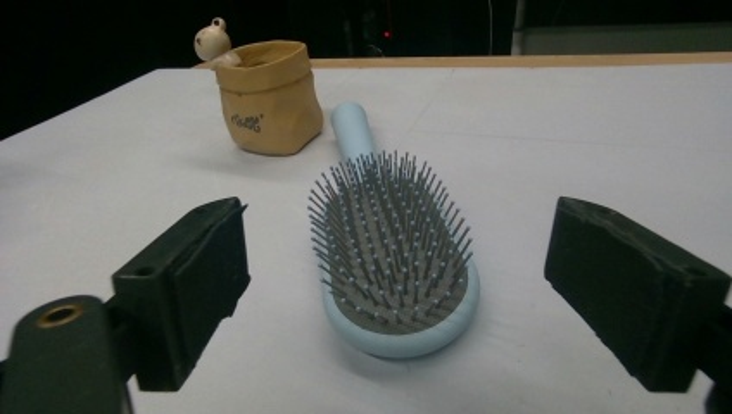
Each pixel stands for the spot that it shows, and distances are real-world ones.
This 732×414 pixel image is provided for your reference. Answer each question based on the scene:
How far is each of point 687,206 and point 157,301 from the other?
24.6cm

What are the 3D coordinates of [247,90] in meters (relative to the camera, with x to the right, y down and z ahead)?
(-0.088, -0.087, 0.281)

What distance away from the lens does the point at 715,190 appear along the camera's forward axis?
20.3cm

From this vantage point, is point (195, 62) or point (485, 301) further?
point (195, 62)

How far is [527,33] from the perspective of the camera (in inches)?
58.52

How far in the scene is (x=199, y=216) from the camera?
3.38 inches

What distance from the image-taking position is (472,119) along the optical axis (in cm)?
31.4

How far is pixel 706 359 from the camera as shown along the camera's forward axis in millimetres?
61

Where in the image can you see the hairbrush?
[392,259]

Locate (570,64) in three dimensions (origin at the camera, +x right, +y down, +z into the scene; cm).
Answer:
(23.5, -16.3, 42.8)

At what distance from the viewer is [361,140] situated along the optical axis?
0.27 m

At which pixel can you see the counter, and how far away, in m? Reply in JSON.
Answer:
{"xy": [560, 147], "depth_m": 0.260}

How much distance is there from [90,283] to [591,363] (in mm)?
268

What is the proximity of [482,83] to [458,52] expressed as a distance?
1.36 m

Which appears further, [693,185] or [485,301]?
[693,185]

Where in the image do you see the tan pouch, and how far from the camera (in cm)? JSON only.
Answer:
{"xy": [263, 99], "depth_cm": 28.4}

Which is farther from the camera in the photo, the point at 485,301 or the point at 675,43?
the point at 675,43

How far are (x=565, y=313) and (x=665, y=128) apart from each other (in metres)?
0.18

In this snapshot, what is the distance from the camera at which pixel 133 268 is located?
2.56 inches

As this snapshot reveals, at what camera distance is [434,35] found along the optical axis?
5.191ft
